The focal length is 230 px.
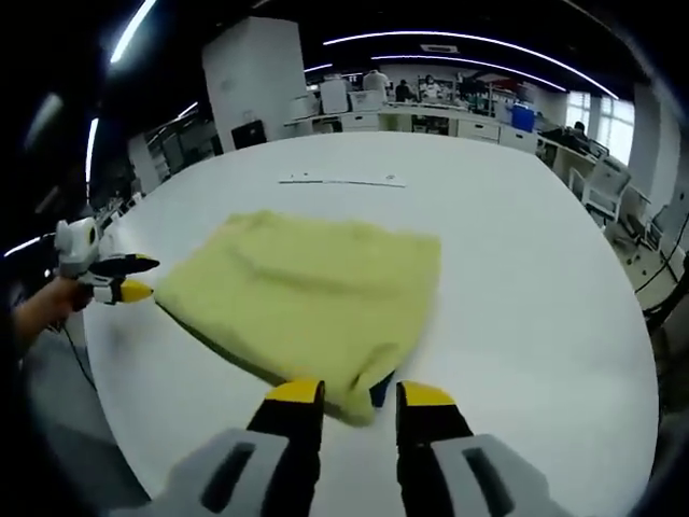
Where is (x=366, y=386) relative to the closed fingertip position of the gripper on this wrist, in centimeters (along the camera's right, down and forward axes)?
(-0.4, 1.4, 0.4)

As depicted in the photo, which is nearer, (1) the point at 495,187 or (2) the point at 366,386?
(2) the point at 366,386

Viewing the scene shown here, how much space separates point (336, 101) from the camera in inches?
72.04

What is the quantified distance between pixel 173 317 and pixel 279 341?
172 mm

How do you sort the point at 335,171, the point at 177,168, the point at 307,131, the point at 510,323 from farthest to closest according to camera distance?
the point at 177,168 → the point at 307,131 → the point at 335,171 → the point at 510,323

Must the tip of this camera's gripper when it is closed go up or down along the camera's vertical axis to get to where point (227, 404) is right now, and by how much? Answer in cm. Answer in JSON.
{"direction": "down", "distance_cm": 5.1}

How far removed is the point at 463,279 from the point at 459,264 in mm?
22

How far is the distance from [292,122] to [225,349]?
9.011ft

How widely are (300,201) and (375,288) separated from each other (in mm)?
252

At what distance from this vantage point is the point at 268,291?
0.224 metres

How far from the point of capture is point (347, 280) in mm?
222

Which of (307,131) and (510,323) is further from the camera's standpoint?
(307,131)

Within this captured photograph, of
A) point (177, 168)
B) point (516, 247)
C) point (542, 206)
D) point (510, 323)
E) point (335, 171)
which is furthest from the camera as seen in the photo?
point (177, 168)

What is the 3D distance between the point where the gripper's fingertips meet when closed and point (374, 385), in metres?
0.016

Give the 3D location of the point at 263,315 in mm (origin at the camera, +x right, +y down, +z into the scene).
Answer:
(-87, 37, 201)

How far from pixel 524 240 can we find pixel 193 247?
1.747 ft

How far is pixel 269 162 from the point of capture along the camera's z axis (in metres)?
0.669

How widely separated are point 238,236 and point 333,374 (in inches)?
10.69

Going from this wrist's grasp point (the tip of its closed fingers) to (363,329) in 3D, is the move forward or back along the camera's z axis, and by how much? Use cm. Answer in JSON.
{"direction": "forward", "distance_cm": 5.2}

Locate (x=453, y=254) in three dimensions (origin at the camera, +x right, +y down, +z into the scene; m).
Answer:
(0.113, -0.024, 0.243)

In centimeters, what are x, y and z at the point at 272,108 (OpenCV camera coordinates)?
(-102.7, -210.5, 213.8)

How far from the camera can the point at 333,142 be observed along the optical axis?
73.8cm

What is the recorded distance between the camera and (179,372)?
16.4cm

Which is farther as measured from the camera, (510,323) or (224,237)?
(224,237)

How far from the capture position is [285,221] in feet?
1.071

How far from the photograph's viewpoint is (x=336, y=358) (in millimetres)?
160

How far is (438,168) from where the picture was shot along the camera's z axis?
0.451m
